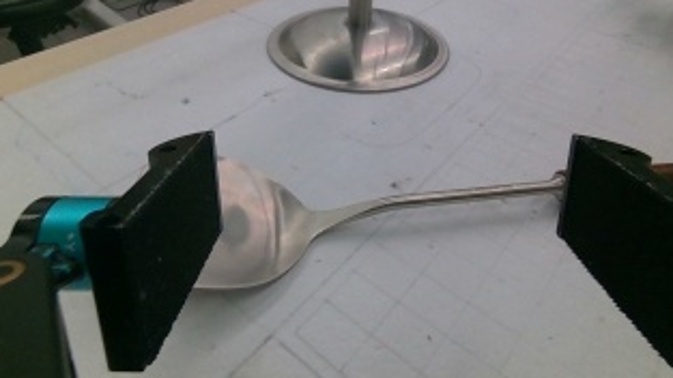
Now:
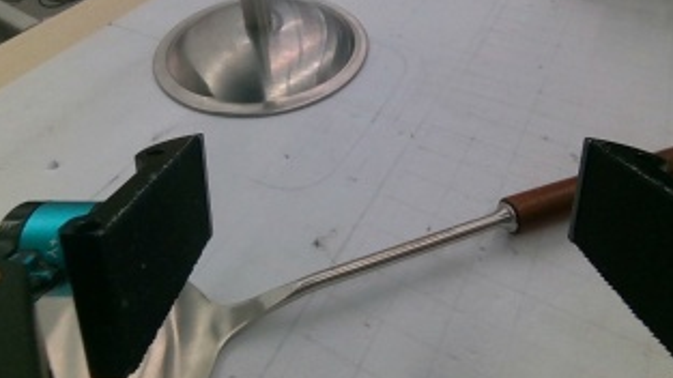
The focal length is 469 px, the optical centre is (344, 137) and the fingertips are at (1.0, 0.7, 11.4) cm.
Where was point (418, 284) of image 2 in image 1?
[477, 226]
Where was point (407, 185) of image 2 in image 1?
[473, 158]
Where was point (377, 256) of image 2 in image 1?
[444, 194]
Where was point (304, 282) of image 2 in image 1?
[382, 201]
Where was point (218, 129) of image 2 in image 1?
[317, 96]
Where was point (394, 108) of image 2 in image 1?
[467, 103]
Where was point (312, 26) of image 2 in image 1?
[400, 35]
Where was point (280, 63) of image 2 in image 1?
[370, 56]
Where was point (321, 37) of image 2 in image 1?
[407, 43]
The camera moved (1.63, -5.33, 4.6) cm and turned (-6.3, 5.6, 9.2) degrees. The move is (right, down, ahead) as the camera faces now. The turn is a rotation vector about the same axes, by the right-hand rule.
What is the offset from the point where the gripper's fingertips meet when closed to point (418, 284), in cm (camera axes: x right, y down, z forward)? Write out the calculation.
Match in image 1: (477, 226)
Lens distortion: small
With the camera's turn undone = (477, 226) rotated by (6.3, -5.6, -9.2) degrees = (435, 154)
Shift in y = 154 - 284 = -130 px
Pixels from centre = 154 - 137 = 17 px
Depth = (focal length × move down - pixels from centre × move ahead) / shift = (469 × (-5.33) - 17 × 4.6) / (-130) = (-2499.77 - 78.2) / (-130) = -2577.97 / (-130) = 19.8 cm
Right of the camera = (x - centre x) × depth / focal length = (418 - 344) × 19.8 / 469 = 3.1 cm
Down from the camera = (y - centre y) × depth / focal length = (284 - 137) × 19.8 / 469 = 6.2 cm
From the fingertips = (right, down, depth) - fingertips = (3.1, 6.2, 19.8) - (1.0, 0.7, 11.4) = (2.1, 5.5, 8.4) cm
Between the fingers? no
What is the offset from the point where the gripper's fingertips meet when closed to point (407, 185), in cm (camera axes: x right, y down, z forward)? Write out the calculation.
Match in image 1: (473, 158)
Lens distortion: small
With the camera's turn undone = (473, 158) rotated by (6.3, -5.6, -9.2) degrees = (423, 90)
Shift in y = 90 - 185 = -95 px
Pixels from centre = 90 - 137 = -47 px
Depth = (focal length × move down - pixels from centre × move ahead) / shift = (469 × (-5.33) - (-47) × 4.6) / (-95) = (-2499.77 - (-216.2)) / (-95) = -2283.57 / (-95) = 24.0 cm
Right of the camera = (x - centre x) × depth / focal length = (407 - 344) × 24.0 / 469 = 3.2 cm
Down from the camera = (y - centre y) × depth / focal length = (185 - 137) × 24.0 / 469 = 2.5 cm
From the fingertips = (right, down, depth) - fingertips = (3.2, 2.5, 24.0) - (1.0, 0.7, 11.4) = (2.2, 1.8, 12.6) cm
Between the fingers? no
